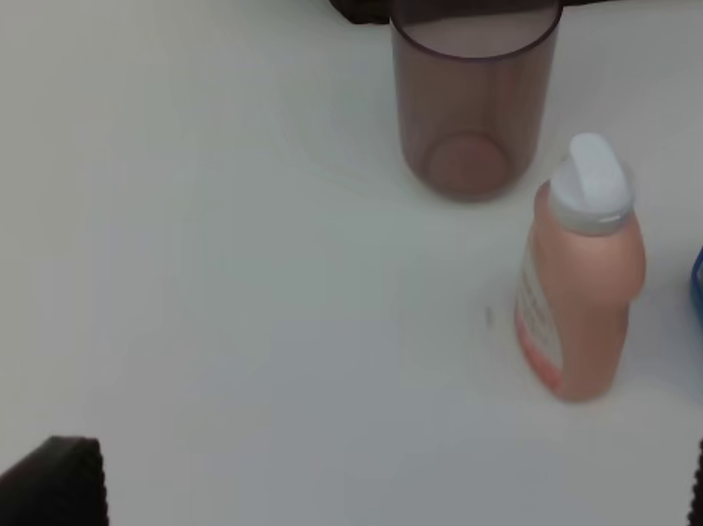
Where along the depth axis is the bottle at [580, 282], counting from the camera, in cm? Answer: 31.8 cm
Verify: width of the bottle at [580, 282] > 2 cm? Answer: yes
